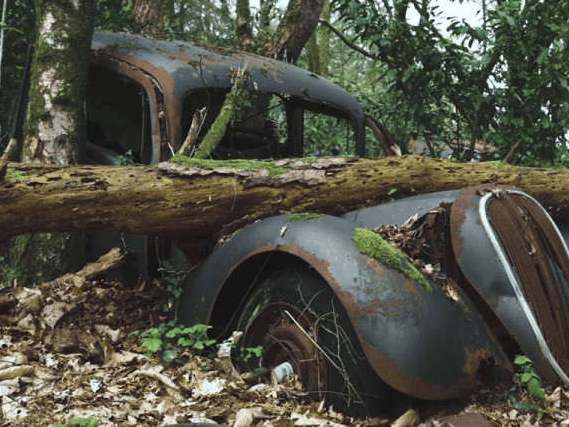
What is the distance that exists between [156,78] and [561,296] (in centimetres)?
255

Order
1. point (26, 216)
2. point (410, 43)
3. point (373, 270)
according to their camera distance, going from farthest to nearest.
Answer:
point (410, 43), point (26, 216), point (373, 270)

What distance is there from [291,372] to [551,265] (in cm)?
134

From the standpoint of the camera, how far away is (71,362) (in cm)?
321

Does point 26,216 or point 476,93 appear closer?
point 26,216

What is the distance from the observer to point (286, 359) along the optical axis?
2957mm

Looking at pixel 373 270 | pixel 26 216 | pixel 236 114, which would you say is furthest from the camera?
pixel 236 114

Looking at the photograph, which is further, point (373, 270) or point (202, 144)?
point (202, 144)

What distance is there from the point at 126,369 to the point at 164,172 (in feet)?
3.28

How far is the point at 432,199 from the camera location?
9.99 ft

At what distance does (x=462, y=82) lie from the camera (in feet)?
21.1

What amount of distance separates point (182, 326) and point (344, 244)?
1038 mm

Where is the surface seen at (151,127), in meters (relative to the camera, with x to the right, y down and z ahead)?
(-0.78, -0.50, 3.82)

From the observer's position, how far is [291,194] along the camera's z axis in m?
3.40

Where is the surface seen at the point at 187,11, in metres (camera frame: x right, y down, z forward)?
(-2.07, -4.36, 13.99)

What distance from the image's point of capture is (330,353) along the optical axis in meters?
2.75

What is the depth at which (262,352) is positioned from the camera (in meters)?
3.02

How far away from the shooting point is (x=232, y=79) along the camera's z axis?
404cm

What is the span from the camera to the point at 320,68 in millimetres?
14470

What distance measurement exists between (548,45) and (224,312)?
15.4ft

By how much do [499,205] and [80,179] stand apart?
207 centimetres

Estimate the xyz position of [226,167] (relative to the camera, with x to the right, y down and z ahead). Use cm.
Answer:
(-30, -24, 341)

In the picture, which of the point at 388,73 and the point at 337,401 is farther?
the point at 388,73
